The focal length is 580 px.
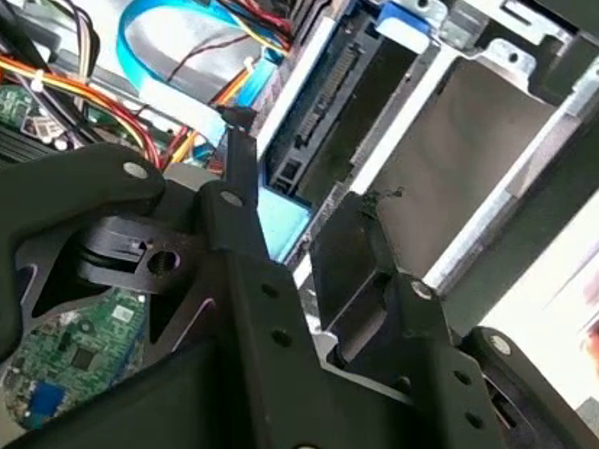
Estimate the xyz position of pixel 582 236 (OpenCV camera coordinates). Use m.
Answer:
(0.197, 0.009, 0.417)

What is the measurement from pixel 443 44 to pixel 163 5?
95mm

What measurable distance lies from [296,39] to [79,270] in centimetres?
15.8

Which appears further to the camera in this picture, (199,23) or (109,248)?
(199,23)

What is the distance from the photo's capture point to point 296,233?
0.708ft

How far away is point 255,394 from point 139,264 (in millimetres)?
49

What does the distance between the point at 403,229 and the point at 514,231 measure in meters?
0.10

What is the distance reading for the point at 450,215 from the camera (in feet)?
0.88

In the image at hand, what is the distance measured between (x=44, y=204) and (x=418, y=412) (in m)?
0.07

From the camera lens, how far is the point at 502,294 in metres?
0.22

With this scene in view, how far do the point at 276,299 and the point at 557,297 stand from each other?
0.41 metres

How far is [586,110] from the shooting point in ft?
0.62

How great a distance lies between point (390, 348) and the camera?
0.11 m

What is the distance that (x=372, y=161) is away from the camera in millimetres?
210

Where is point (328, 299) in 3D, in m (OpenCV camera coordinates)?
(0.007, 0.019, 0.145)

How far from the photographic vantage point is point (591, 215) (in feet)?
1.34

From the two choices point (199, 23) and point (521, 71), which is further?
point (199, 23)

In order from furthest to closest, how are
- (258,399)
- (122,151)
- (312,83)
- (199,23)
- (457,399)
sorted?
(199,23) > (312,83) > (122,151) > (457,399) > (258,399)

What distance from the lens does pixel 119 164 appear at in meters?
0.11

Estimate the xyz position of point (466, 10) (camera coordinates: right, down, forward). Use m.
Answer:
(0.052, -0.068, 0.186)

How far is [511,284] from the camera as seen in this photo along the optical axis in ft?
0.70

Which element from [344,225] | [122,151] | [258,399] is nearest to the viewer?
[258,399]

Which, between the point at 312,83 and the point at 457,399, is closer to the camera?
the point at 457,399
